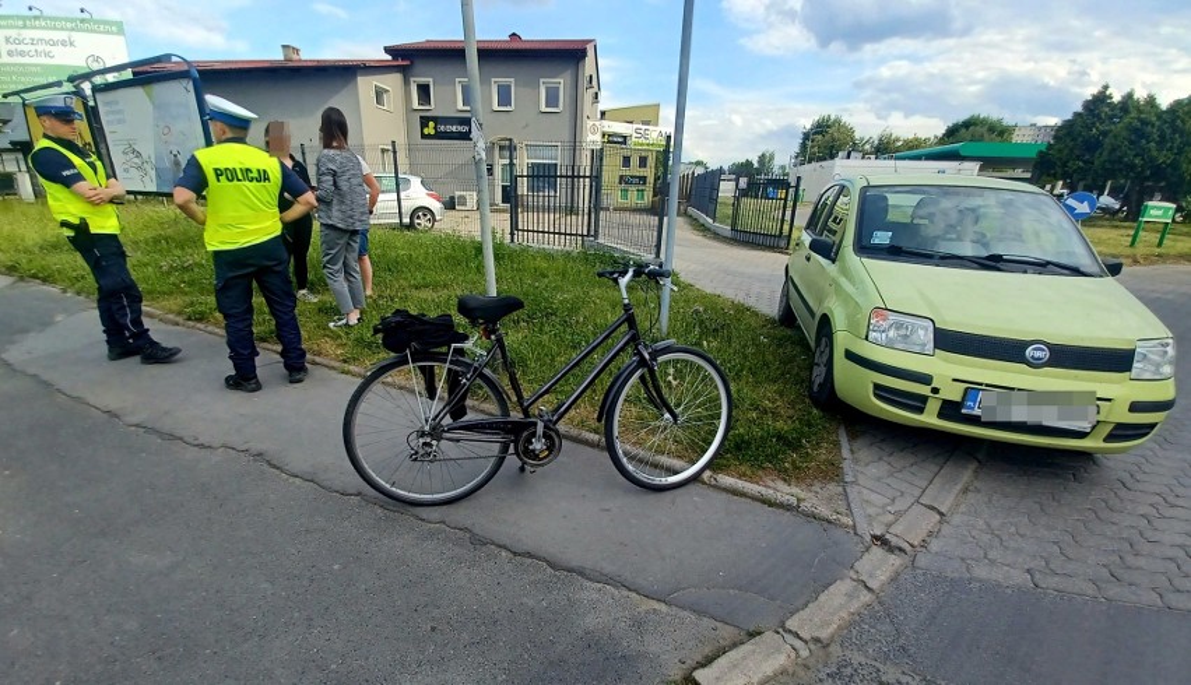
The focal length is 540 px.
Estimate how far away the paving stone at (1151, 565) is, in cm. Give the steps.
Edges: (1122, 564), (1188, 564)
Actual size ~ 32.5 cm
Apparent size = 1188 - 1122 = 66 px
Depth = focal length * actual size / apparent size = 540 * 32.5 / 66 = 265.9 cm
